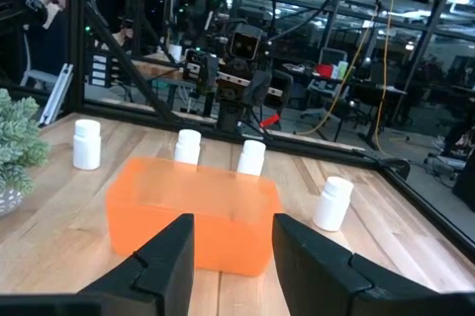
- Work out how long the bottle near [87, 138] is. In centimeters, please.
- 7.6cm
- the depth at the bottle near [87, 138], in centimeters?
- 48.6cm
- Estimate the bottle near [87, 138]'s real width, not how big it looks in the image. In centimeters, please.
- 3.9cm
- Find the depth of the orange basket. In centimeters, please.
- 41.8cm
